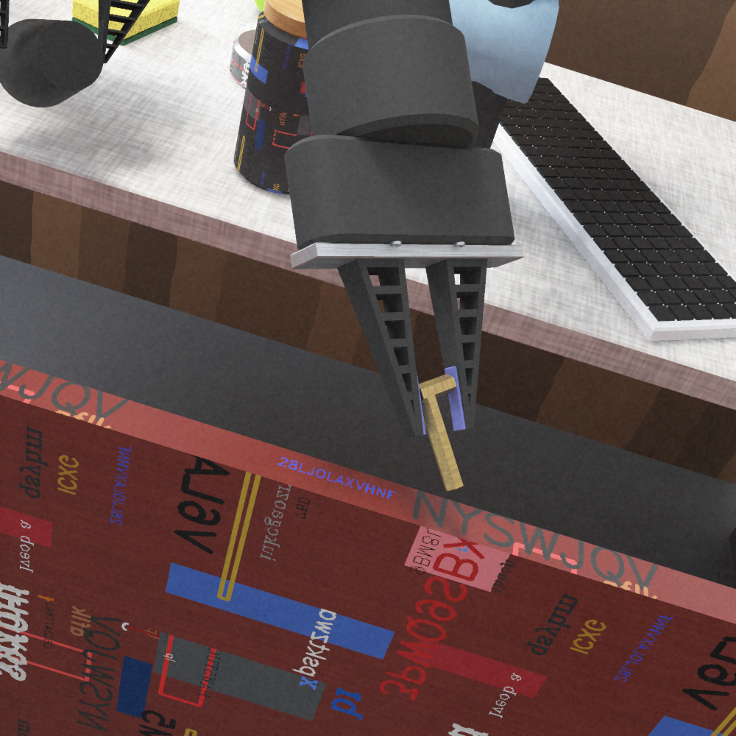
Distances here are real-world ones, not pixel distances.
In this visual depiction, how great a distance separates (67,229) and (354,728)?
4.269ft

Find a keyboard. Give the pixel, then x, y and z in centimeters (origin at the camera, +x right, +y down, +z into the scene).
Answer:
[617,221], at (22.4, -13.2, 90.6)

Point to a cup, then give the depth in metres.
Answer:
(48, 61), 0.685 metres

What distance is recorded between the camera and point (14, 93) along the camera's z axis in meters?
0.761

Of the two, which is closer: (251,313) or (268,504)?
(268,504)

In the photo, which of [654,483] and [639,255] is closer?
[639,255]

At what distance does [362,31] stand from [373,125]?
3.8 centimetres

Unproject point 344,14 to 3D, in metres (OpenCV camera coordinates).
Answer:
(-0.009, -0.143, 0.406)

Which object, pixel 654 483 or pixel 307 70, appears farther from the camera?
pixel 654 483

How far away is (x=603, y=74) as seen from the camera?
4.399 feet

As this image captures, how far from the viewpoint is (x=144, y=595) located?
0.491 metres

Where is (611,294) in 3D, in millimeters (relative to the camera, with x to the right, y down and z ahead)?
(204, -61, 842)

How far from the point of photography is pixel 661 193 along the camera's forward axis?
1.009 metres

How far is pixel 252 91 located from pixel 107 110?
15.9 cm

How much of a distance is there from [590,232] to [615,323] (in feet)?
0.349

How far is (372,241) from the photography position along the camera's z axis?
398 mm

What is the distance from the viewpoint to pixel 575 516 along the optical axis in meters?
1.574

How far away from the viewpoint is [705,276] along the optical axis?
868 mm

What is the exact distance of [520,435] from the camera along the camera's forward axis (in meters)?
1.688
